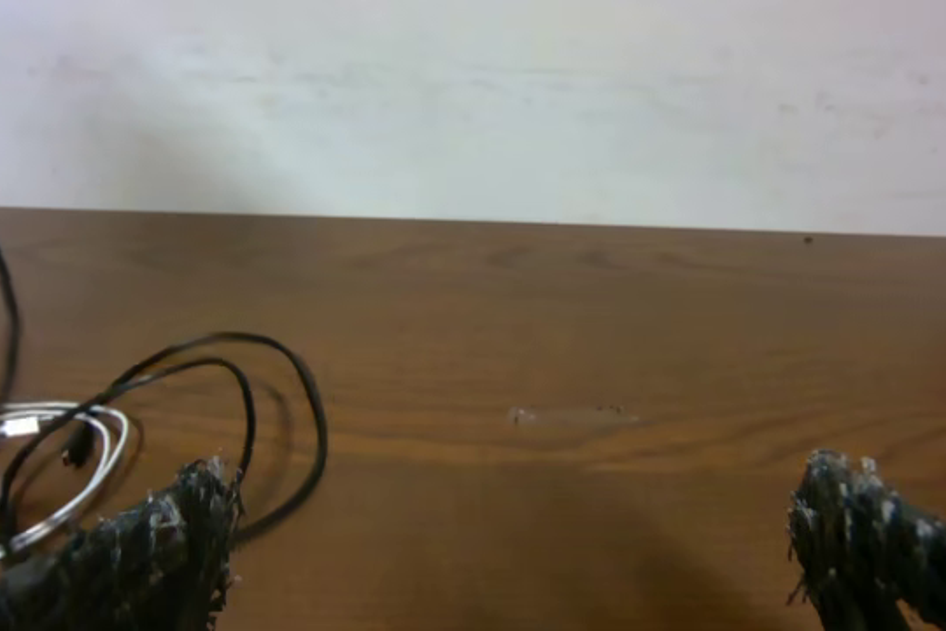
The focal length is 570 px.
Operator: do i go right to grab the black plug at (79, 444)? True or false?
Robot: False.
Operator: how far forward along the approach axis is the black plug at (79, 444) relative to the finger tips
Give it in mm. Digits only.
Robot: 189
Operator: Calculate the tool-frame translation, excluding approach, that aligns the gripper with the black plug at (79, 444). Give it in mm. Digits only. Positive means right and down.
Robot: [-241, 131]
